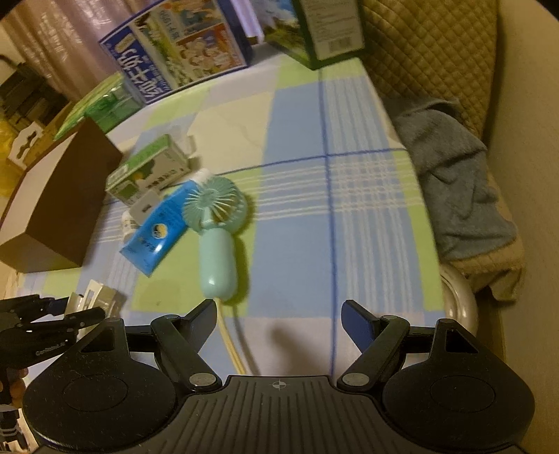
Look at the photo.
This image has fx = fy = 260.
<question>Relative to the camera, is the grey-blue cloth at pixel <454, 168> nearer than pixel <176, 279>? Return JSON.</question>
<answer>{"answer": false}</answer>
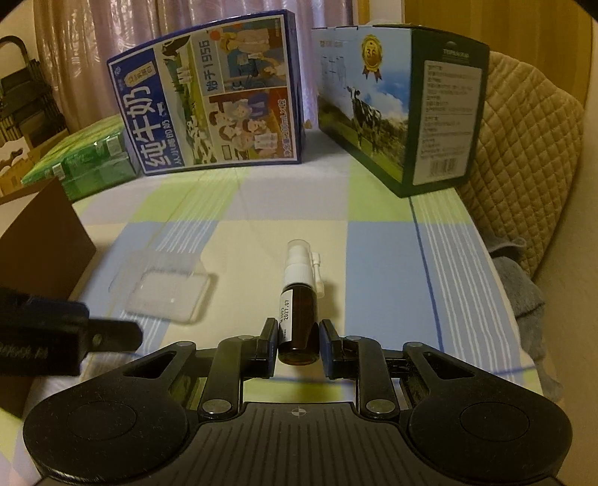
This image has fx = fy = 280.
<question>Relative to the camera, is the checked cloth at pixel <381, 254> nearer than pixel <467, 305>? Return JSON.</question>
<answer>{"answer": false}</answer>
